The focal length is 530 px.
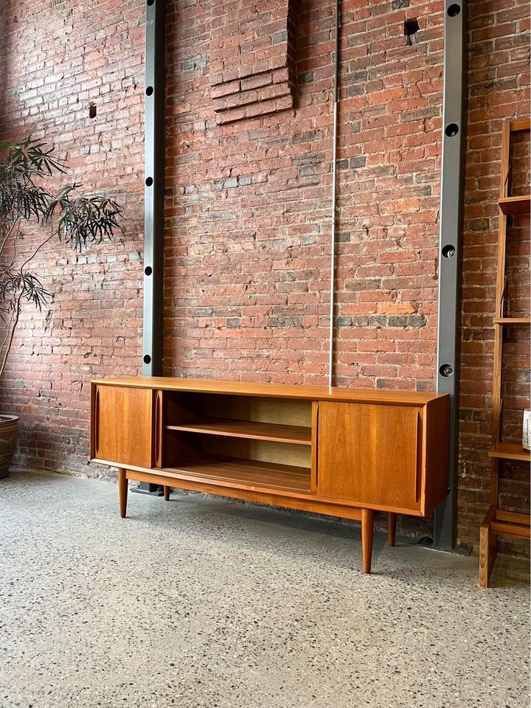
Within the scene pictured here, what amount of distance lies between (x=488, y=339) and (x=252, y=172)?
201 centimetres

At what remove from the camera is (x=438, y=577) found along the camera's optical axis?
2.76 metres

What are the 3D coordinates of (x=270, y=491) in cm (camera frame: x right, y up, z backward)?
(3, -78, -297)

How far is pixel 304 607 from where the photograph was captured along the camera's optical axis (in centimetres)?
242

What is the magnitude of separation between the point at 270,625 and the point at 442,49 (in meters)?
3.28

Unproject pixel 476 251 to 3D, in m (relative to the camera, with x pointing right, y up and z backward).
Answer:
(1.24, 0.60, -3.08)

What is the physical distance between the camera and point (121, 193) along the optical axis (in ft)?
14.7

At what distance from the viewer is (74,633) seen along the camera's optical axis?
2168 millimetres

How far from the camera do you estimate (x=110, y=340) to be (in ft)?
14.9

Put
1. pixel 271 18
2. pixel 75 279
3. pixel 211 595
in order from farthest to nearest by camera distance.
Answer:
1. pixel 75 279
2. pixel 271 18
3. pixel 211 595

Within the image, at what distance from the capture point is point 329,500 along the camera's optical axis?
9.21 feet

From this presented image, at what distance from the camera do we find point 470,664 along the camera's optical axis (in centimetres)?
200

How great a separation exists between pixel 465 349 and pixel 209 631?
207 cm

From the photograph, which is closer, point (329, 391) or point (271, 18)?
point (329, 391)

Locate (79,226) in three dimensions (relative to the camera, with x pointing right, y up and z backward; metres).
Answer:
(-1.54, 1.05, -4.34)

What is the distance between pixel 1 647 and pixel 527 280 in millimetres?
3087

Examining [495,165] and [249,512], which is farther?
[249,512]

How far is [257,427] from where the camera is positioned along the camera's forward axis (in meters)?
3.44

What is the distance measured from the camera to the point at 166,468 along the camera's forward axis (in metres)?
3.40

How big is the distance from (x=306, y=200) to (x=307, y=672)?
2.80 meters

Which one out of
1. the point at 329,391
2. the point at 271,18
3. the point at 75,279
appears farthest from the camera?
the point at 75,279

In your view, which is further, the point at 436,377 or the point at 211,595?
the point at 436,377

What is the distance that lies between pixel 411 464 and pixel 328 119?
232cm
